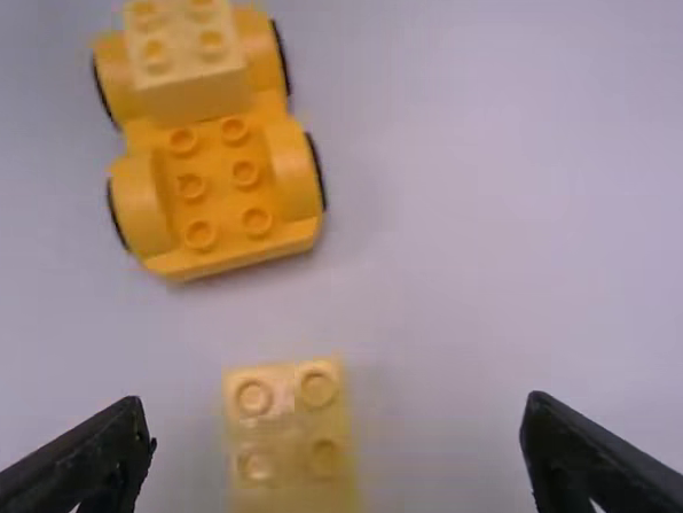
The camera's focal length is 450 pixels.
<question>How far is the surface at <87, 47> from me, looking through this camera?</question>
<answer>6.9 inches.</answer>
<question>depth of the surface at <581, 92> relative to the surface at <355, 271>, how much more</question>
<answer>1.2 inches.</answer>
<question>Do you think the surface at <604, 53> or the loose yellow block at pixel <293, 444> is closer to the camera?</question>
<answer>The loose yellow block at pixel <293, 444>.</answer>
